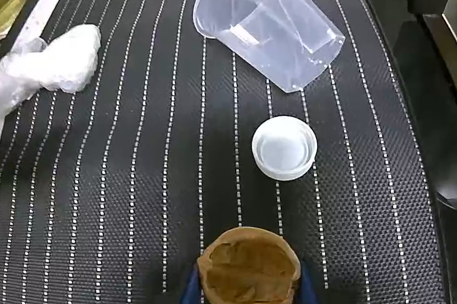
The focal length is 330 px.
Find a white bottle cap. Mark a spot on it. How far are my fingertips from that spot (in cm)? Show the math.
Where the fingertips would meet: at (248, 278), depth: about 12.9 cm
White bottle cap: at (283, 142), depth: about 16.4 cm
Forward = object depth - fingertip depth = 16.4 - 12.9 = 3.5 cm
Right of the fingertips: about 1.8 cm
Down from the fingertips: about -6.0 cm
Distance = sqrt(forward^2 + right^2 + down^2) = sqrt(3.5^2 + 1.8^2 + (-6.0)^2) = 7.2 cm
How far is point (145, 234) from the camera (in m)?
0.170
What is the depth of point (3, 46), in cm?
26.8
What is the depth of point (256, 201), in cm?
16.9
